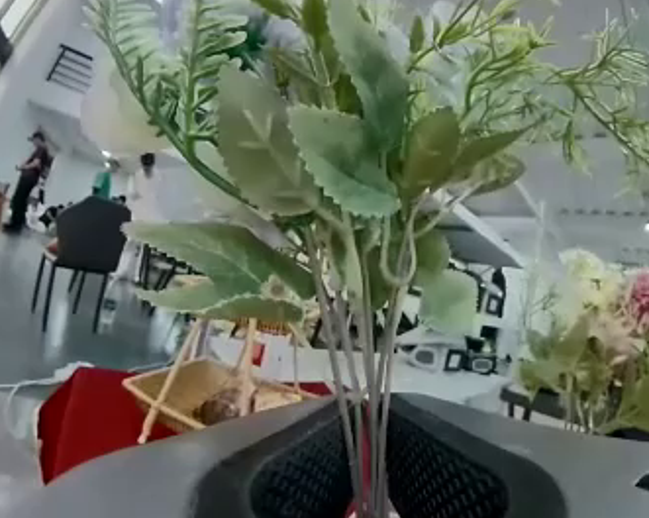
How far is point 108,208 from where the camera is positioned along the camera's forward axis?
1.50m

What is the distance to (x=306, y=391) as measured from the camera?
26.09 inches

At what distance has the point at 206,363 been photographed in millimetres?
528

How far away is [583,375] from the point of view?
0.503ft

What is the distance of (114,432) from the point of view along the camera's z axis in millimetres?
321

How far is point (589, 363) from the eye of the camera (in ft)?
0.50

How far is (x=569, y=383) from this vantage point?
0.513 feet
